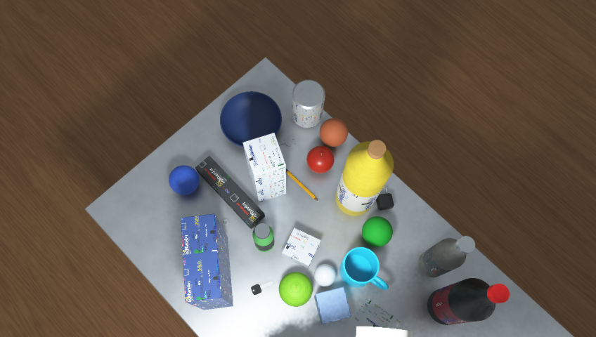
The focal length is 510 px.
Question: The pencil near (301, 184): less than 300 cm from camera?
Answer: yes

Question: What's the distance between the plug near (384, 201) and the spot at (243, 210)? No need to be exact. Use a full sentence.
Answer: The distance from the plug near (384, 201) to the spot at (243, 210) is 32 cm.

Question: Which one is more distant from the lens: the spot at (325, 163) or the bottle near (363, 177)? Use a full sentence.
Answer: Of the pair the spot at (325, 163) and the bottle near (363, 177), the one farther out is the spot at (325, 163).

